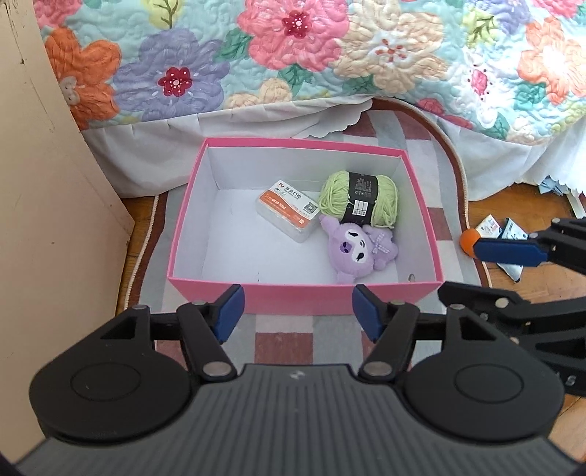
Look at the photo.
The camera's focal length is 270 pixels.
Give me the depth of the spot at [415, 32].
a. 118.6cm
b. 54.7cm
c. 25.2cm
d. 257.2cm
c
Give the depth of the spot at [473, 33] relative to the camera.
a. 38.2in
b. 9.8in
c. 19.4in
b
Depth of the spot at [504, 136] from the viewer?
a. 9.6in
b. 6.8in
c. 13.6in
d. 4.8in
c
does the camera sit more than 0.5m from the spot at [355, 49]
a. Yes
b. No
b
